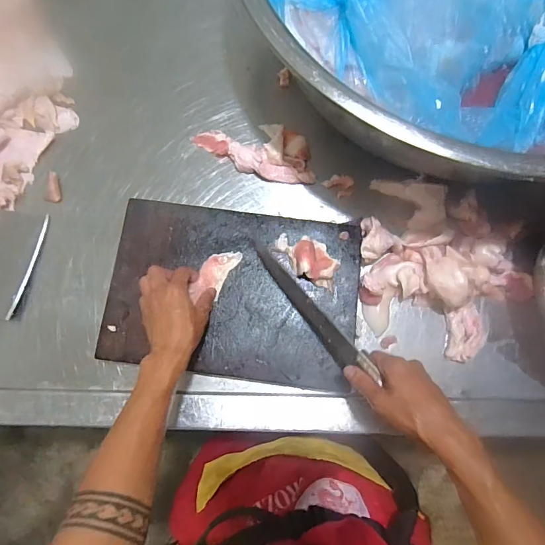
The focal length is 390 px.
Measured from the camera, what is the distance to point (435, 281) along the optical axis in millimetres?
560

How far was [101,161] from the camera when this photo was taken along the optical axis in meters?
0.678

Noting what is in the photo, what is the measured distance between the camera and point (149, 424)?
0.410 meters

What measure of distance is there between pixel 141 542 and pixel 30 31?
839 mm

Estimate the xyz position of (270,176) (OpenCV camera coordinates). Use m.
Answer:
(-0.004, -0.158, 0.639)

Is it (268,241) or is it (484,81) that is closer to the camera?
(268,241)

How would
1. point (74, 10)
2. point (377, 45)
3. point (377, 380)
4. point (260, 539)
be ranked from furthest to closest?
point (74, 10), point (377, 45), point (377, 380), point (260, 539)

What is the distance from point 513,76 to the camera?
64.6 centimetres

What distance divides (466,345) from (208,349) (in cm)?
39.5

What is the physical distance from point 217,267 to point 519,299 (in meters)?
0.468

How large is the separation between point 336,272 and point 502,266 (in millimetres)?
267

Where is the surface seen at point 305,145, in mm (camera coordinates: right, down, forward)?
(54, -208, 635)

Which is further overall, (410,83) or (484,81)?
(484,81)

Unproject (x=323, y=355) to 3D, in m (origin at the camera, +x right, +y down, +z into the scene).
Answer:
(0.075, 0.121, 0.565)

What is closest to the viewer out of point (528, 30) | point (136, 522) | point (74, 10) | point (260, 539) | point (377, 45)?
point (136, 522)

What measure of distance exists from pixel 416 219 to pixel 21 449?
1.812 metres

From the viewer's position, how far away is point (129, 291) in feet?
1.950

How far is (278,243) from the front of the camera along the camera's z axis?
1.966ft

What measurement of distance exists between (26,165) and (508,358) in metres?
0.845

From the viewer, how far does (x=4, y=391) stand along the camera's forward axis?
23.19 inches

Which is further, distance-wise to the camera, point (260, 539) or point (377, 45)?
point (377, 45)

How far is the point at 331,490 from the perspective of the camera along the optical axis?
0.461m

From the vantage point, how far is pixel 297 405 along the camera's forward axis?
2.691 ft
